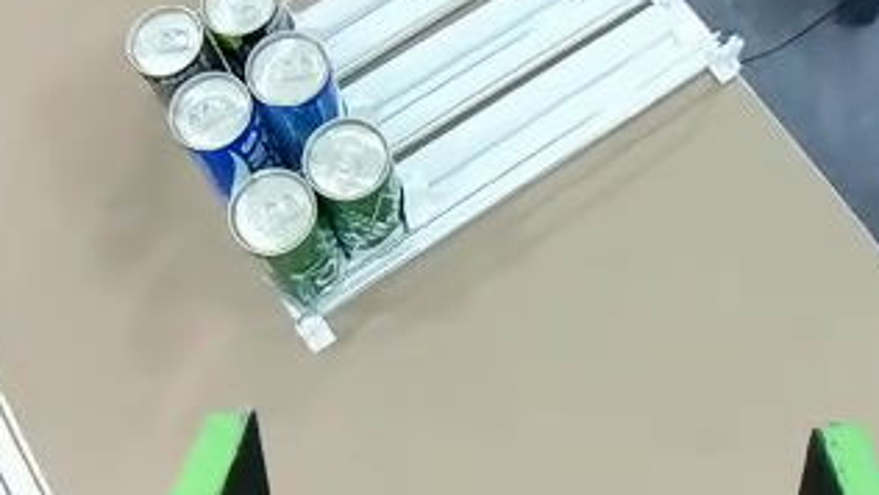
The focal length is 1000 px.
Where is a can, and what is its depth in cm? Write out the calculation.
Pixel: (273, 215)
Edges: (259, 260), (316, 207)
Apparent size = √((316 - 259)² + (260 - 207)²) = 78 px
Real size ≈ 4.5 cm
Distance from the camera = focal length · real size / apparent size = 1000 · 4.5 / 78 = 57.7 cm
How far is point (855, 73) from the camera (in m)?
1.765
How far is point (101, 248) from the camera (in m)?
0.700
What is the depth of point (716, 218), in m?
0.714
